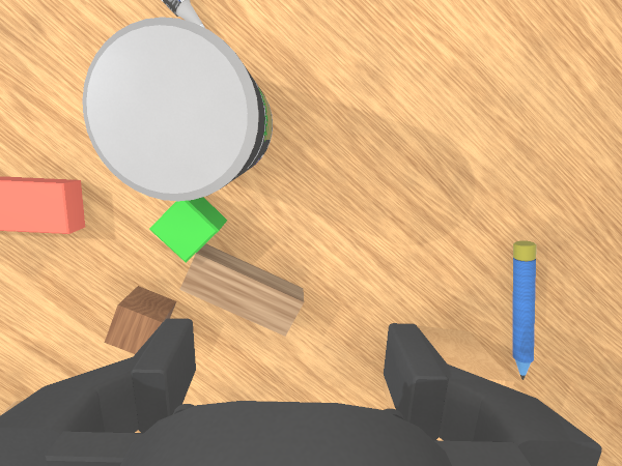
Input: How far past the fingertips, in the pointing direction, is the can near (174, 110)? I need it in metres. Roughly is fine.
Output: 0.05 m
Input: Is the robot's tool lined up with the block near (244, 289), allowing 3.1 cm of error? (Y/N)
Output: N
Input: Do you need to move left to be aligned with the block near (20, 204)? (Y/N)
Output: Y
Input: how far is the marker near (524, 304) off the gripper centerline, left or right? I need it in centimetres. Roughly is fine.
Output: right by 18 cm
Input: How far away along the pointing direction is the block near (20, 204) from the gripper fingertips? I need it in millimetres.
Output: 140 mm
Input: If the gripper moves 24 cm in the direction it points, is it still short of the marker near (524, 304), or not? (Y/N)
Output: N
